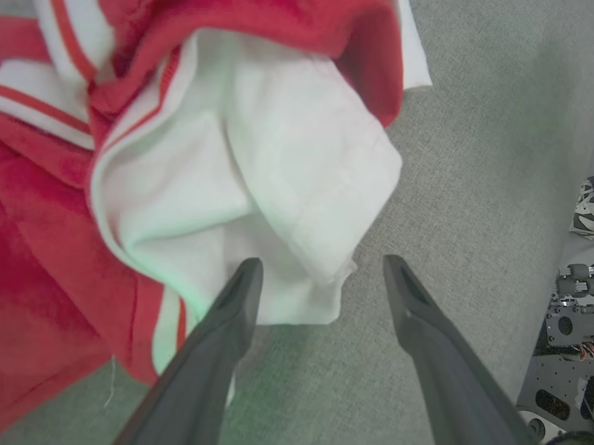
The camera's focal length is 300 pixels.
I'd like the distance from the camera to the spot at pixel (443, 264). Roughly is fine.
around 16 centimeters
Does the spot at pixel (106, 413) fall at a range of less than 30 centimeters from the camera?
yes
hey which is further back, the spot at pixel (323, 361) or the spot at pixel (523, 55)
the spot at pixel (523, 55)
